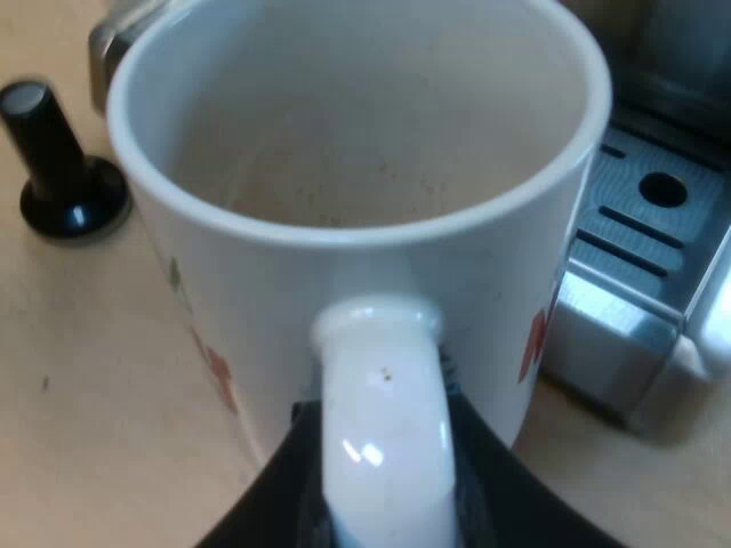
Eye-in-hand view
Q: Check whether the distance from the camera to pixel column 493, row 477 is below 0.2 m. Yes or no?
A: yes
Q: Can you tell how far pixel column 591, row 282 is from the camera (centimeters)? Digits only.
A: 26.4
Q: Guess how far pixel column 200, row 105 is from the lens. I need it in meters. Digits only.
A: 0.138
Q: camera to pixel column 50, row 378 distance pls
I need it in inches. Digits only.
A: 11.9
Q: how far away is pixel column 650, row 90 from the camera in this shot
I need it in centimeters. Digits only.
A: 32.0
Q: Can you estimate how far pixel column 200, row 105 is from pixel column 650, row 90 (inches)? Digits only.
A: 9.8
